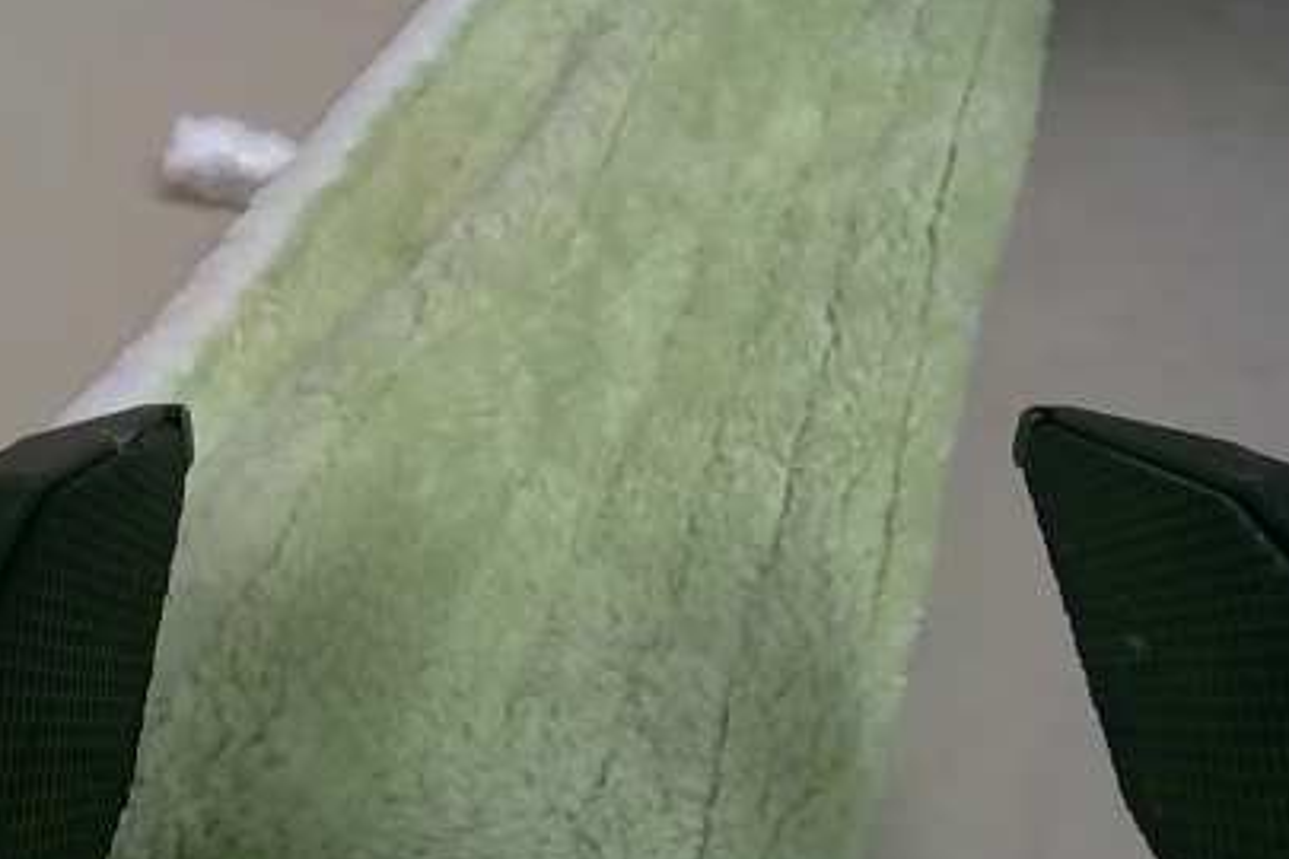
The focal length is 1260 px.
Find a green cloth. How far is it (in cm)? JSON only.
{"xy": [577, 405], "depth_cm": 17.6}
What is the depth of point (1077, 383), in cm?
19.2
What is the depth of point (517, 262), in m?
0.19
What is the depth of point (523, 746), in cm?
13.8
